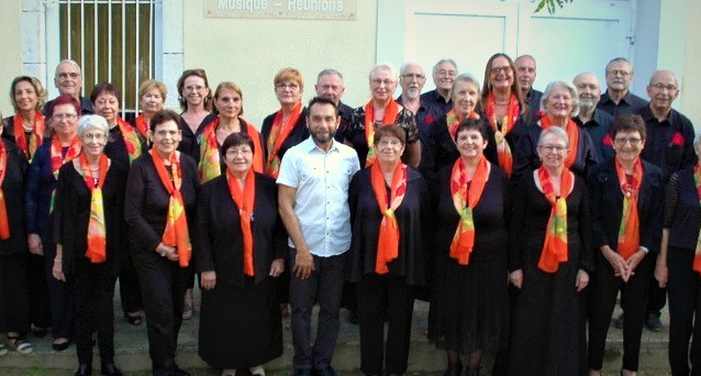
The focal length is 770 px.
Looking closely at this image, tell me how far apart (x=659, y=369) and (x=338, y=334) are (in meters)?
2.18

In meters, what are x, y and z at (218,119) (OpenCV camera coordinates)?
(-0.92, -0.48, 5.26)

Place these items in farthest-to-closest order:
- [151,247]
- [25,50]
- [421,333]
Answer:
1. [25,50]
2. [421,333]
3. [151,247]

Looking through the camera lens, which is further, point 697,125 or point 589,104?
point 697,125

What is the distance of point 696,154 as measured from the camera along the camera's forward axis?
512cm

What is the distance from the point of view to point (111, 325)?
4.81 metres

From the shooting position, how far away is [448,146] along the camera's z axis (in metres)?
5.14

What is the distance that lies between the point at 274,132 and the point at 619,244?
2338 millimetres

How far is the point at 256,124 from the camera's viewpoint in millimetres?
7180

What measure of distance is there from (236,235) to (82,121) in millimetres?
1171

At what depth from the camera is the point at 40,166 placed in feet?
16.2

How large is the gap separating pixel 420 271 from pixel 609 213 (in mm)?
1203

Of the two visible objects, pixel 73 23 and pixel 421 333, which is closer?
pixel 421 333

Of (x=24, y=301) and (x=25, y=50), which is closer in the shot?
(x=24, y=301)

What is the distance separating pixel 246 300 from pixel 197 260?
0.41 meters

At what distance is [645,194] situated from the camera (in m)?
4.79

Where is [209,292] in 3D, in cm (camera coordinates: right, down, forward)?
(-90, 66, 483)

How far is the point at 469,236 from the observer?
15.1ft

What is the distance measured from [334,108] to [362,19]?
260cm

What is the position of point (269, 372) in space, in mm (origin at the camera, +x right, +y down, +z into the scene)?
(-540, 1222, 5115)

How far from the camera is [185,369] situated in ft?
16.8

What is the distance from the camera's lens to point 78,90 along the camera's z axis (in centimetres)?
567

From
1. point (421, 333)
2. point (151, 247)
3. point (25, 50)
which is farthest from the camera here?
point (25, 50)
